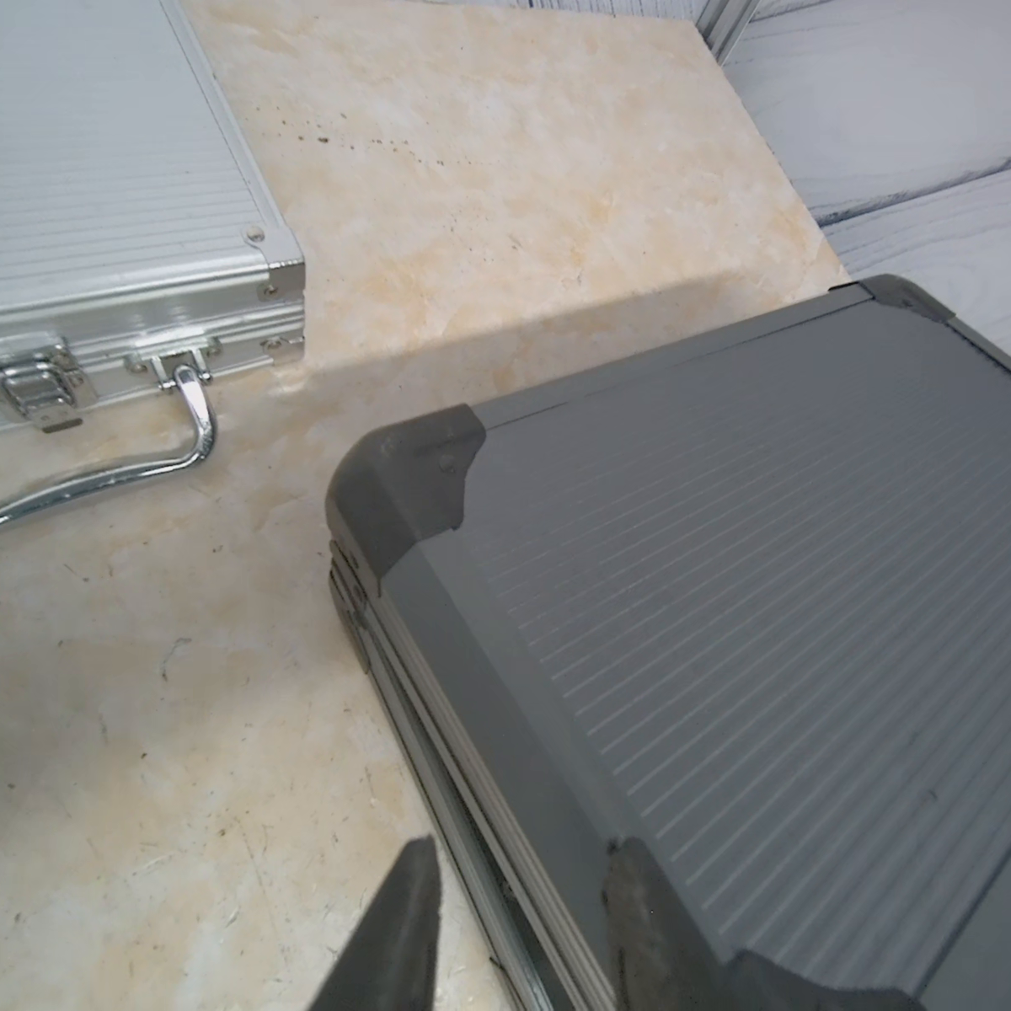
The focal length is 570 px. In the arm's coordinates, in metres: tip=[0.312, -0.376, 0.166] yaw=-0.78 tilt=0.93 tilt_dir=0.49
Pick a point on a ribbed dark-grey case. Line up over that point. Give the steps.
Ribbed dark-grey case: at (772, 598)
Spot straight below the gripper: (357, 802)
Error right in the picture ~ 0.100 m
Error up in the picture ~ 0.055 m
Picture right, in the arm's axes = (cos(yaw), sin(yaw)) = (cos(-0.78), sin(-0.78)) = (0.711, -0.703)
Picture up, in the arm's axes = (-sin(yaw), cos(yaw)) = (0.703, 0.711)
Move = error right * picture right + error up * picture up = 0.100 * (0.711, -0.703) + 0.055 * (0.703, 0.711) = (0.110, -0.031) m
New position = tip + move = (0.312, -0.376) + (0.110, -0.031) = (0.422, -0.407) m
Length of the move = sqrt(0.110**2 + (-0.031)**2) = 0.114 m
Lined up before the move (within 0.02 m)? 0.114 >= 0.02, so no
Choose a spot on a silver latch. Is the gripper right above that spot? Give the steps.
Silver latch: at (26, 370)
Spot straight below the gripper: (357, 802)
Error right in the picture ~ -0.132 m
Error up in the picture ~ 0.130 m
Picture right, in the arm's axes = (cos(yaw), sin(yaw)) = (cos(-0.78), sin(-0.78)) = (0.711, -0.703)
Picture up, in the arm's axes = (-sin(yaw), cos(yaw)) = (0.703, 0.711)
Move = error right * picture right + error up * picture up = -0.132 * (0.711, -0.703) + 0.130 * (0.703, 0.711) = (-0.002, 0.185) m
New position = tip + move = (0.312, -0.376) + (-0.002, 0.185) = (0.310, -0.191) m
Length of the move = sqrt((-0.002)**2 + 0.185**2) = 0.185 m
Lined up (within 0.02 m)? 0.185 >= 0.02, so no
